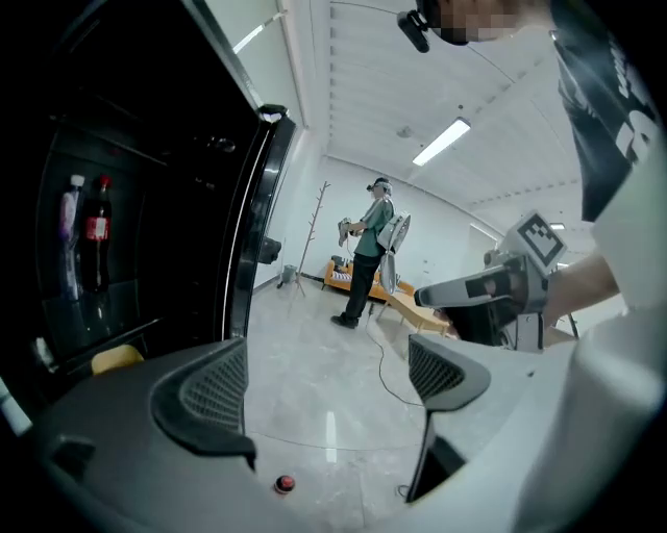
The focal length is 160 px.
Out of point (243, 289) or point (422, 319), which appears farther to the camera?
point (422, 319)

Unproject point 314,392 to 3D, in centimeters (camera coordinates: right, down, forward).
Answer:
(-10.9, 75.4, 75.1)

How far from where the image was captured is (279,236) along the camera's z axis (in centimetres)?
227.8

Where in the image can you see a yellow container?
[117, 359]

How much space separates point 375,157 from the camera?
116.24 inches

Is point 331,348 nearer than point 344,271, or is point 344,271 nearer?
point 331,348

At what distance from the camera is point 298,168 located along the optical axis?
2163 mm

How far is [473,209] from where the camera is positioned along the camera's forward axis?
3.220m

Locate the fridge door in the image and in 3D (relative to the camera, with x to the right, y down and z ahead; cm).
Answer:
[261,228], at (-14.4, -6.9, 29.4)

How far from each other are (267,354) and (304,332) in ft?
1.510

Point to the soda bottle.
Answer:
[97,236]

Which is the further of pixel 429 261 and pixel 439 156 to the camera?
pixel 429 261

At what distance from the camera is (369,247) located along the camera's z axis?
5.169 feet

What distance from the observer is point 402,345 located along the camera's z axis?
62.06 inches

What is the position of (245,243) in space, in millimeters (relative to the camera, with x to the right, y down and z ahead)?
(-169, -38, 279)

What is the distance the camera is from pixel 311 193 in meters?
3.131

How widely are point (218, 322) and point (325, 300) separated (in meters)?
2.141

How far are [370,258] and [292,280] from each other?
59.06 inches

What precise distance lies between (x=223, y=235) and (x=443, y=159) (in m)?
3.429

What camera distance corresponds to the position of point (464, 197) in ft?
9.882
